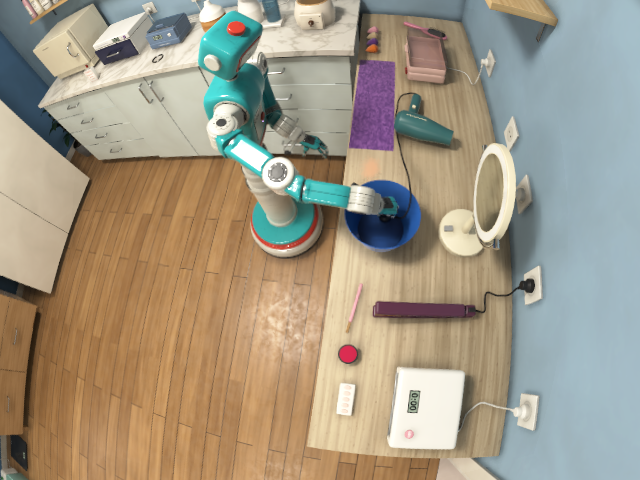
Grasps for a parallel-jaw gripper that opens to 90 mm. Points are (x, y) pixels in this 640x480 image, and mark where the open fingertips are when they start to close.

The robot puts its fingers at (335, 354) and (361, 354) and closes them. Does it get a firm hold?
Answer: Yes

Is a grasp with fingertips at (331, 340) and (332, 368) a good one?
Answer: No

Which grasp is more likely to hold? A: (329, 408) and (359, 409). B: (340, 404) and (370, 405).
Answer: A

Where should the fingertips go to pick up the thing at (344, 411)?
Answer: [[333, 397], [358, 400]]

